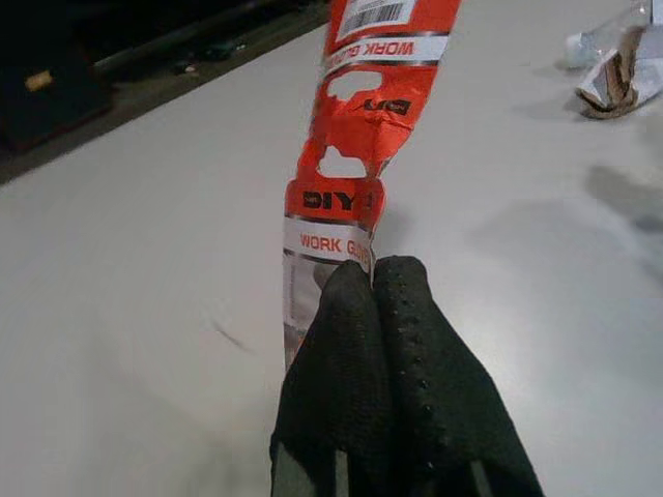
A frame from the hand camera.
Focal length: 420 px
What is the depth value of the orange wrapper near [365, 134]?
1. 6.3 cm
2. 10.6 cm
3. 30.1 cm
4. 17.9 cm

2

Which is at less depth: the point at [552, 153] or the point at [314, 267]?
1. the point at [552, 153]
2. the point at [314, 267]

2

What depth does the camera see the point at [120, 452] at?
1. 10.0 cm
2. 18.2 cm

2

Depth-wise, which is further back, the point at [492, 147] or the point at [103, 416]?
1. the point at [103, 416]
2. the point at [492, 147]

2

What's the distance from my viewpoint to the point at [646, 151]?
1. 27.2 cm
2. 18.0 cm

1

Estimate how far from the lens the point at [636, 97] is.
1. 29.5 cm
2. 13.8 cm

1

